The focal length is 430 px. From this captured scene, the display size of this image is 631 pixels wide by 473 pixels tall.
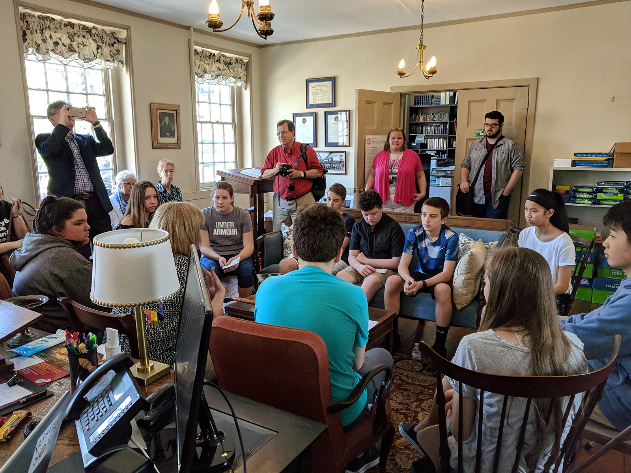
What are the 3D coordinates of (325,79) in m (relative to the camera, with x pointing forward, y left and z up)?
(6.33, -0.15, 2.30)

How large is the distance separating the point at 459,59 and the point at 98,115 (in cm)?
439

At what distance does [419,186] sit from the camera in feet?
15.8

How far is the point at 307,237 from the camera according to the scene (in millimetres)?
1595

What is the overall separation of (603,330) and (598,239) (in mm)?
3412

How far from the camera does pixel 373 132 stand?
218 inches

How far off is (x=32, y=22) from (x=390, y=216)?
390 cm

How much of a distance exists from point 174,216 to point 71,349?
0.86 m

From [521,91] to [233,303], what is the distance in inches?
169

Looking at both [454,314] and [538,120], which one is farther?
[538,120]

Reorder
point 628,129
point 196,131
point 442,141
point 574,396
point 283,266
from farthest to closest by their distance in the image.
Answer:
point 442,141, point 196,131, point 628,129, point 283,266, point 574,396

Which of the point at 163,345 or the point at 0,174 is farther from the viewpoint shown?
the point at 0,174

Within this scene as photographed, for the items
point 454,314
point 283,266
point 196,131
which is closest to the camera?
point 454,314

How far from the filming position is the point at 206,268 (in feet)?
11.5

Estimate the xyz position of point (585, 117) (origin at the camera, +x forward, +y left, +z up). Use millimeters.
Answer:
(4812, -2996, 1326)

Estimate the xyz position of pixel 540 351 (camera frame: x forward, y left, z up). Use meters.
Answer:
(1.22, -0.63, -0.32)

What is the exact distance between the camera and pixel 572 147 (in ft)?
16.1

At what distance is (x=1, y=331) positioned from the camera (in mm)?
1414

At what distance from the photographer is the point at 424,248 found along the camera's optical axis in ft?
10.4

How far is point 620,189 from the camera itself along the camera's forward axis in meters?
4.39

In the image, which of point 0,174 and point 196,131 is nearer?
point 0,174

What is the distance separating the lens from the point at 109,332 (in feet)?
4.92

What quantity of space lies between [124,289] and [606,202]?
4796 millimetres
